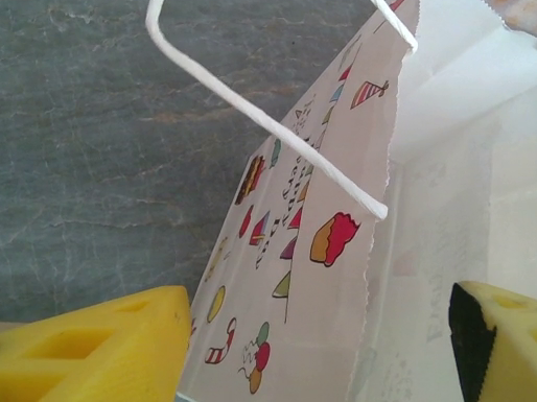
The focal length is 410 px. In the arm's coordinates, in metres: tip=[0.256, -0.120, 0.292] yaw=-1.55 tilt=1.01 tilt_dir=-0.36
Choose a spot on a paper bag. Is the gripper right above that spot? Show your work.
Paper bag: at (465, 131)
Where the gripper would land: (141, 338)
Offset right in the image ≈ 0.161 m
Offset up in the image ≈ 0.125 m
Image right, in the arm's axes = (cos(yaw), sin(yaw)) = (cos(-1.55), sin(-1.55)) = (0.021, -1.000)
Image up, in the arm's axes = (-sin(yaw), cos(yaw)) = (1.000, 0.021)
Move = offset right × image right + offset up × image up = 0.161 × (0.021, -1.000) + 0.125 × (1.000, 0.021) = (0.128, -0.158) m
Goal = tip + move = (0.256, -0.120) + (0.128, -0.158) = (0.384, -0.278) m
Distance to move = √(0.128² + (-0.158)²) = 0.203 m
Lined up (within 0.02 m)? 0.203 ≥ 0.02, so no
